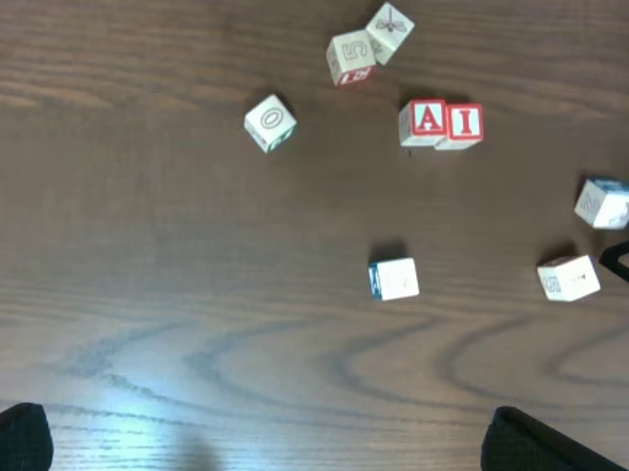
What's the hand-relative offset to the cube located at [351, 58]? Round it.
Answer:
right by 3 inches; up by 2 inches; forward by 14 inches
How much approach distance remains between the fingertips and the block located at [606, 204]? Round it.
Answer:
approx. 12 inches
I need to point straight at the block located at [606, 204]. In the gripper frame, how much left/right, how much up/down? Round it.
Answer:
right by 11 inches; down by 2 inches
